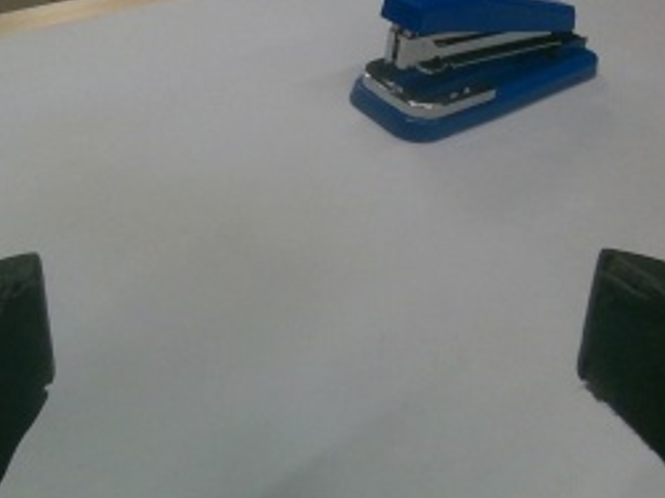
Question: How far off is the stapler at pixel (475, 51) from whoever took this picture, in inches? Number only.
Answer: 11.2

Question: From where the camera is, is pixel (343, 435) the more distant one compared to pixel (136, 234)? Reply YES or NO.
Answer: NO

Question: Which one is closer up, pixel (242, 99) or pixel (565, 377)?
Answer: pixel (565, 377)

